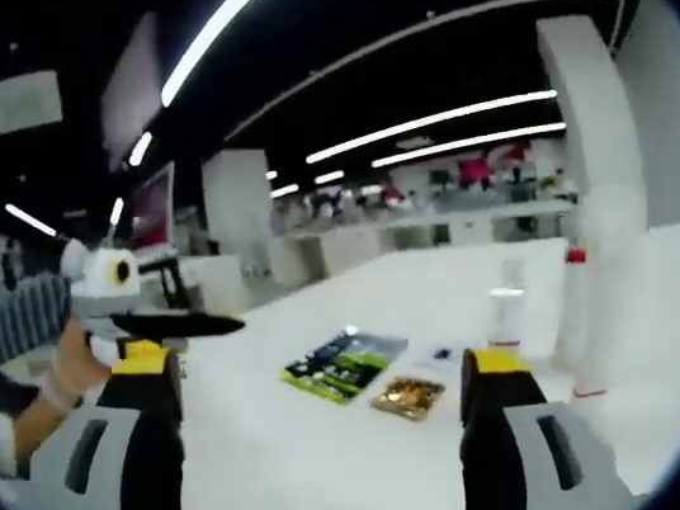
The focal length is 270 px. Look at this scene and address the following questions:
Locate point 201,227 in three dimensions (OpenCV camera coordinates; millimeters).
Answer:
(-2364, -440, 4152)

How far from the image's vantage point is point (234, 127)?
3.775 m

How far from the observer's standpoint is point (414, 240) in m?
3.193

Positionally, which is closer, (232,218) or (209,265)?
(209,265)

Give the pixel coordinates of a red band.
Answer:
(505, 343)

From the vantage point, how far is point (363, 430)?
0.223 metres

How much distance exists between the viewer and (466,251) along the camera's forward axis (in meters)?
0.895

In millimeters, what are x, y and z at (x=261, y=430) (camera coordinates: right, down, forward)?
(-78, 188, 233)

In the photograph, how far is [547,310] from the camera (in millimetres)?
344

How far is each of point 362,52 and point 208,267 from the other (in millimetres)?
2597

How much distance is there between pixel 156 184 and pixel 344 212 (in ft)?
13.865

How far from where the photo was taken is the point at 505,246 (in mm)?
830

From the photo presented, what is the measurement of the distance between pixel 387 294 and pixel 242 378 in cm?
38.6

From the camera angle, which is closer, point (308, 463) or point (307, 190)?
point (308, 463)

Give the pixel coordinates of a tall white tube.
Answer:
(598, 313)

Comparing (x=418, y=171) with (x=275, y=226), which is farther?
(x=418, y=171)

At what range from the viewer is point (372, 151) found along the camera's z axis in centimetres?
511.7

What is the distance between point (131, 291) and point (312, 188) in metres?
5.033

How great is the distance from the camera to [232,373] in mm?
358
